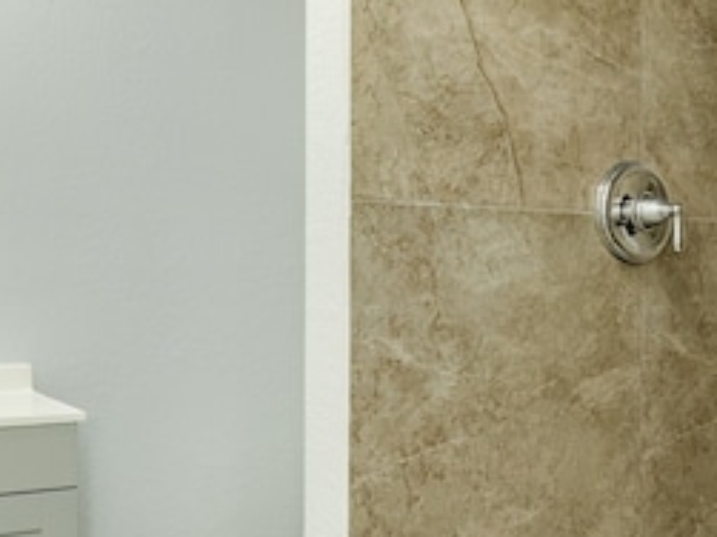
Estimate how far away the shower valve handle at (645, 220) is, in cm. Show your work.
Edges: (635, 161), (635, 266)
Real span ≈ 17.3 cm
Span in the image = 266 − 161 = 105 px
Focal length ≈ 870 px
Distance = focal length × real span ÷ span in the image = 870 × 17.3 ÷ 105 = 143.3 cm
